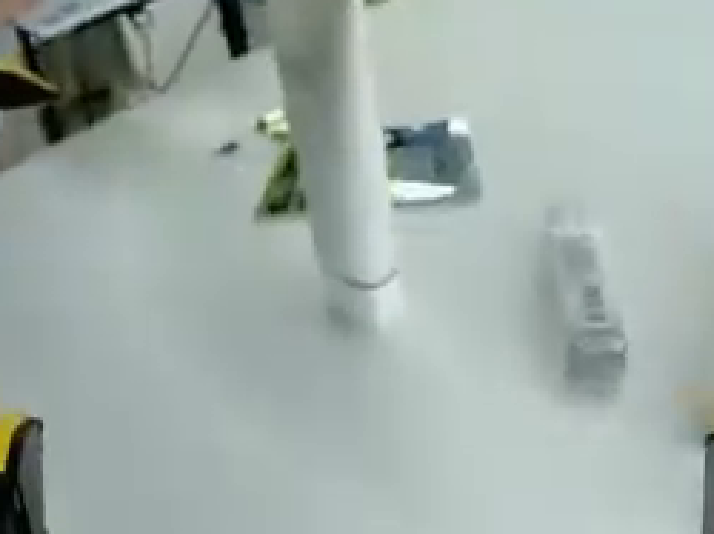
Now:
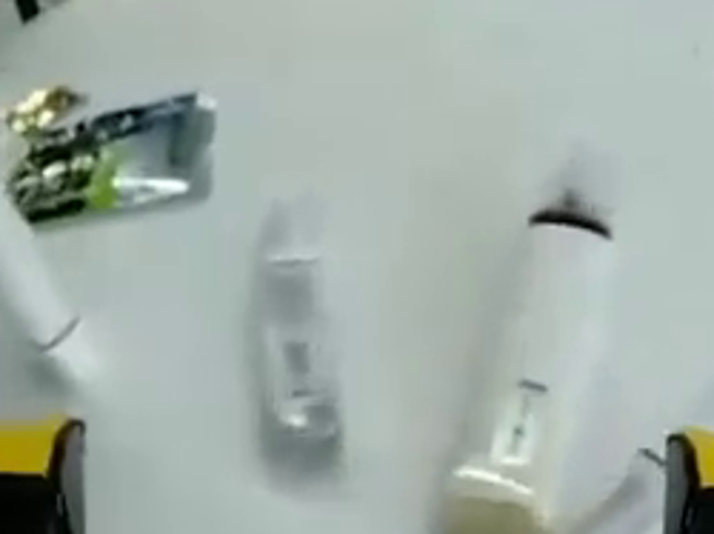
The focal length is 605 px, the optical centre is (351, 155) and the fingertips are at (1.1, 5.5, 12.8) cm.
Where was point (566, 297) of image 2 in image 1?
out of view
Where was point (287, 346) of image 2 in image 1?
[586, 287]
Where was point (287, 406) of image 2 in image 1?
[588, 327]
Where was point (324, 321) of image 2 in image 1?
[603, 275]
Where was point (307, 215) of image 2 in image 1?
[573, 208]
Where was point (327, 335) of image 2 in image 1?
[606, 285]
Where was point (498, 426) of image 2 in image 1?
out of view
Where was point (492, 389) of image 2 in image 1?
out of view
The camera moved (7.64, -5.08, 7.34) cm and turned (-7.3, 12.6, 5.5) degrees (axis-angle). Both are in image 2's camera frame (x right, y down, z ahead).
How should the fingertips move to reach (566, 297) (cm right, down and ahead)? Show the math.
Match in image 1: out of view, so can't triangulate
Depth by eye: about 20.5 cm
Right of the camera: about 7.8 cm
Down from the camera: about 5.1 cm
Offset = (right, down, depth) - fingertips = (7.8, 5.1, 20.5) - (1.1, 5.5, 12.8) = (6.7, -0.4, 7.7) cm
Between the fingers? no
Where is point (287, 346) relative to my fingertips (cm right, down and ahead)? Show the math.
Match in image 1: (586, 287)
Lens distortion: too large to triangulate
Depth by eye: about 21.5 cm
Right of the camera: about -2.4 cm
Down from the camera: about 7.1 cm
Offset = (right, down, depth) - fingertips = (-2.4, 7.1, 21.5) - (1.1, 5.5, 12.8) = (-3.5, 1.6, 8.7) cm
Between the fingers? no
